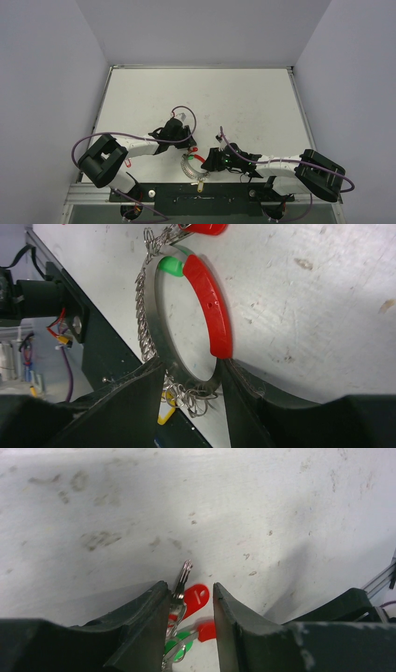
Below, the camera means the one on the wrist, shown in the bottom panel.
Estimate the distance between the camera and point x=303, y=592. Measure in millimetres. Format: JSON

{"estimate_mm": 286}

Find how much deeper point x=302, y=619 is than point x=70, y=470 in this image. Measure in millimetres. Format: JSON

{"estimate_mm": 116}

How far away from the viewer does the red-tagged key near x=182, y=580 sit? Measure in millimetres. Format: JSON

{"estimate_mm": 159}

Need depth of point x=154, y=523 from the camera. Measure in millimetres. Format: JSON

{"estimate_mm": 134}

